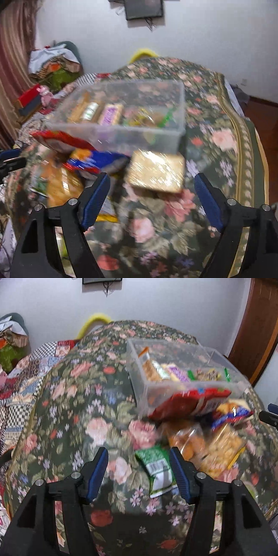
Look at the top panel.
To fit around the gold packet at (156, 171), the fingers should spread 7 centimetres.
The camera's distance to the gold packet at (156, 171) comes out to 18 centimetres.
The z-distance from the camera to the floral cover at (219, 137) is 23 centimetres.
